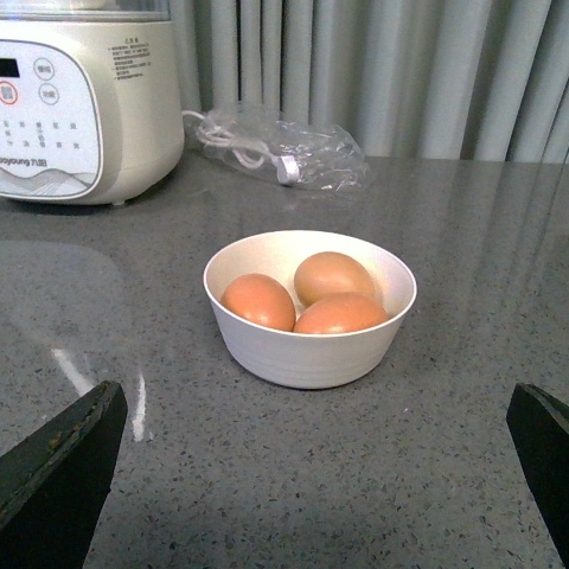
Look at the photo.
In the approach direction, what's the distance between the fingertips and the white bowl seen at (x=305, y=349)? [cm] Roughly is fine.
10 cm
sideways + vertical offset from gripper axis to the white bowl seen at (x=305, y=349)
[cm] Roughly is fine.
Right 1 cm / down 7 cm
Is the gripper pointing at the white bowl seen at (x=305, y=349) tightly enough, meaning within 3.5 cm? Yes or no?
No
